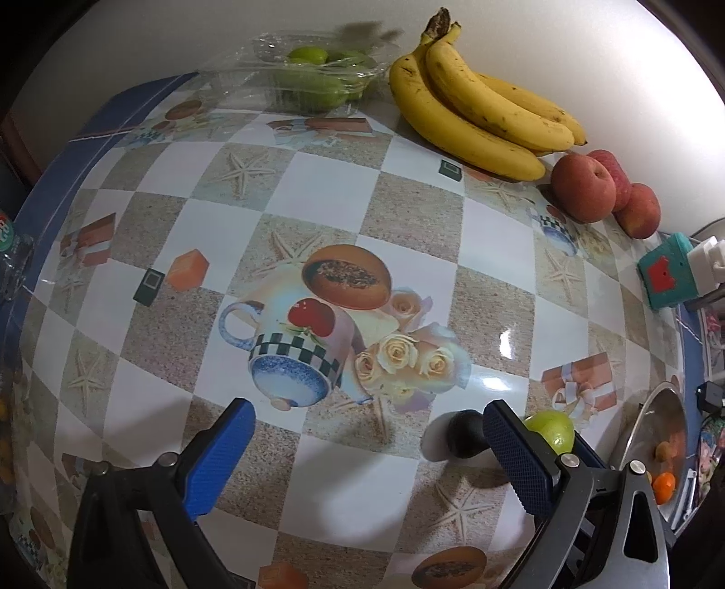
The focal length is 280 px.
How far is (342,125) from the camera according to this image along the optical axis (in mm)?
205

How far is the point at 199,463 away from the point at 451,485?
13.5 cm

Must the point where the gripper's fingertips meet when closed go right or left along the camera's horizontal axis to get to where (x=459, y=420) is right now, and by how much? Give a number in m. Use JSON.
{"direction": "right", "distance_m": 0.050}

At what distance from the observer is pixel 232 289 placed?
0.151m

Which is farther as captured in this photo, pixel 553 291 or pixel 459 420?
pixel 553 291

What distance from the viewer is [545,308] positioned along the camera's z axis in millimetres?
177

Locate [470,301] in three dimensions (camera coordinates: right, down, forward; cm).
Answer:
(6.6, -1.1, 16.9)

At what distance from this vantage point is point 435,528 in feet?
0.418

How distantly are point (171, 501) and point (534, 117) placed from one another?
1.045ft

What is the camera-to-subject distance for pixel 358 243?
170mm

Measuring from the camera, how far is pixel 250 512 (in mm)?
117

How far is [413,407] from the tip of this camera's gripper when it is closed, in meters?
0.034

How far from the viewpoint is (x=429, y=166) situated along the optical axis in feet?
0.650

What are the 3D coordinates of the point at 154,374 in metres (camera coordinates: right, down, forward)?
(-0.129, 0.033, 0.130)

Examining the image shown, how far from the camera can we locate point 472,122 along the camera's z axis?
0.183m

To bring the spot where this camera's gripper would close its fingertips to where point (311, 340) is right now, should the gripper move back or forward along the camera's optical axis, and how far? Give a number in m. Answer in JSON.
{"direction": "forward", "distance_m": 0.019}

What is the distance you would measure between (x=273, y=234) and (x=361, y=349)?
0.091m

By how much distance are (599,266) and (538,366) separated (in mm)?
149

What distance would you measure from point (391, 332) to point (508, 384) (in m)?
0.084

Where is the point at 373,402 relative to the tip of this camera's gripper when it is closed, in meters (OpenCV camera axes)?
(0.004, 0.010, 0.015)

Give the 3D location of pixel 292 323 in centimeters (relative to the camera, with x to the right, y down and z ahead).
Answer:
(-4.1, 0.2, 15.1)

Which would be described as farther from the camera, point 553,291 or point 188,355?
point 553,291

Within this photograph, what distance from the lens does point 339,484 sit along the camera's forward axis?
130mm

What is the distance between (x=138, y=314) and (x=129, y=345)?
2.1 cm
